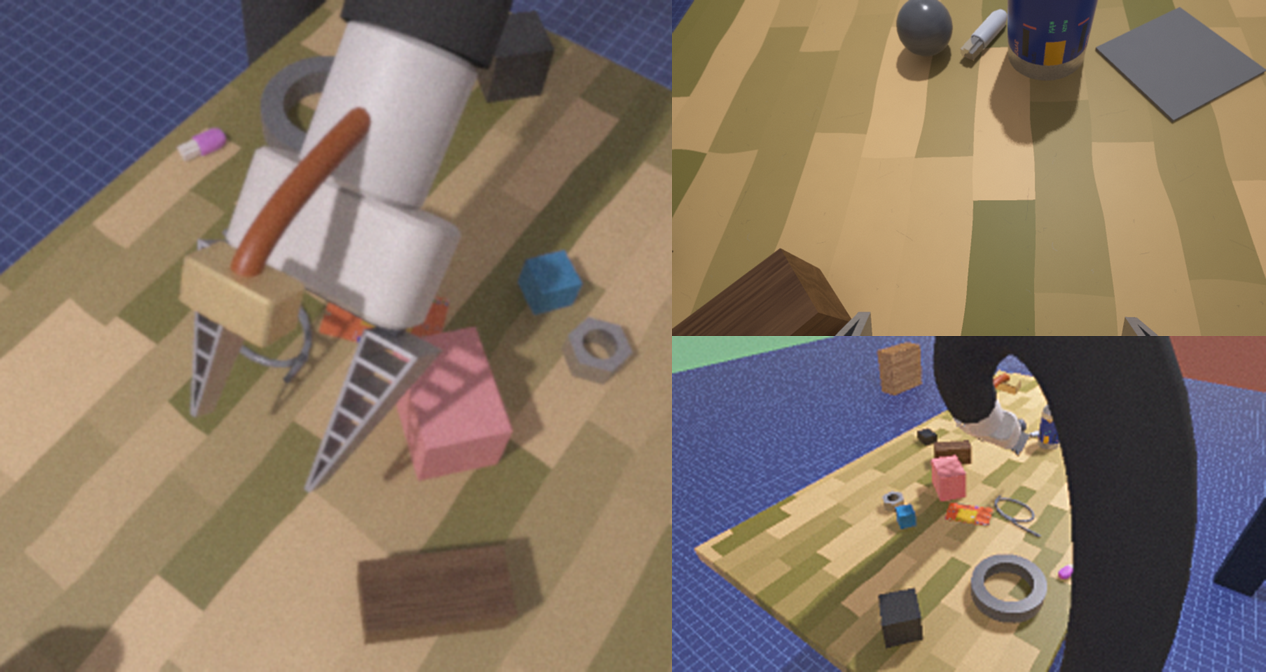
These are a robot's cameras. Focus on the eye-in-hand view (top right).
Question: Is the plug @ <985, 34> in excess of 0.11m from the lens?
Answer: Yes.

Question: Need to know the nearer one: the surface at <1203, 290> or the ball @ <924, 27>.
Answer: surface at <1203, 290>

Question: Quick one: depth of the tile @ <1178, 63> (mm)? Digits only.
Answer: 255

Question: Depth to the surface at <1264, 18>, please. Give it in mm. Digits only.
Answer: 271

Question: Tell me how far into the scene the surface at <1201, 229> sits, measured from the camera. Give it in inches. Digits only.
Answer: 7.9

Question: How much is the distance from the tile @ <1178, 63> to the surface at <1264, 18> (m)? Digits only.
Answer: 0.085

